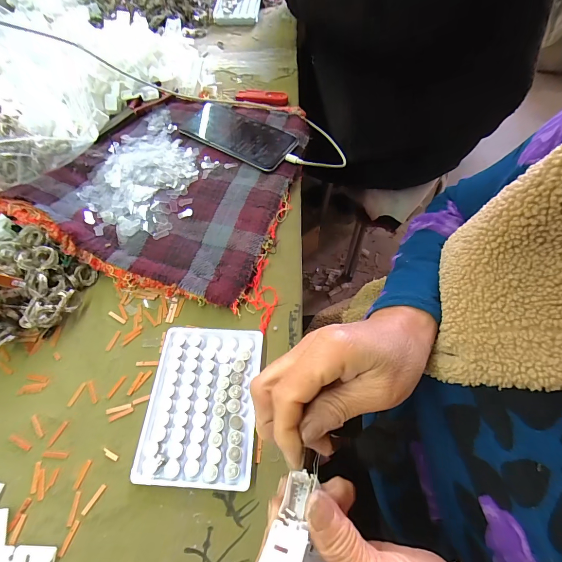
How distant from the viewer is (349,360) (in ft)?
0.61

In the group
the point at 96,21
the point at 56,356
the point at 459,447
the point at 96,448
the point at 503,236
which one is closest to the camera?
the point at 503,236

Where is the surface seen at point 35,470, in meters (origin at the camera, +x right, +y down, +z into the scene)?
(-0.200, 0.155, 0.260)

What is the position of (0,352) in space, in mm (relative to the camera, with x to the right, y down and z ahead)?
(-278, 71, 315)

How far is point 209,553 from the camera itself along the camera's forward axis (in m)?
0.23

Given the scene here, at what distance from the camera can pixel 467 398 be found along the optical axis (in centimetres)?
22.2

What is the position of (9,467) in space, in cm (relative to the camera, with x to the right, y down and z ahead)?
(-22.3, 15.3, 26.1)

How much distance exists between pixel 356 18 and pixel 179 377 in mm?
695

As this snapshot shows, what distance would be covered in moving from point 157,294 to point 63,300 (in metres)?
0.09

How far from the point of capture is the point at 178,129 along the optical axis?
461 mm

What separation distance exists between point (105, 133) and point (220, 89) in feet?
0.70

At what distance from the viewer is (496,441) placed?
0.20 metres

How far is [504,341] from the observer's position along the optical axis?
0.20m

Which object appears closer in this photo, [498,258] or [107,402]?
[498,258]

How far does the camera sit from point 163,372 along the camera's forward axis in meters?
0.29

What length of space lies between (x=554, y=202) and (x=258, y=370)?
24.6 centimetres

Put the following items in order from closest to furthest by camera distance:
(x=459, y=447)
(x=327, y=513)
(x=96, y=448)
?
(x=327, y=513) < (x=459, y=447) < (x=96, y=448)

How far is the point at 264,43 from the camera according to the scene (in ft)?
2.12

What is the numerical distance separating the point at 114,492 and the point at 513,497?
0.917 feet

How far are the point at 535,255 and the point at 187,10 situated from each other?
847mm

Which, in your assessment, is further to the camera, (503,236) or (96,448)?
(96,448)

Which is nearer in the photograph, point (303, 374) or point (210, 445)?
point (303, 374)

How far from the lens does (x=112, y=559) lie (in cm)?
22.8
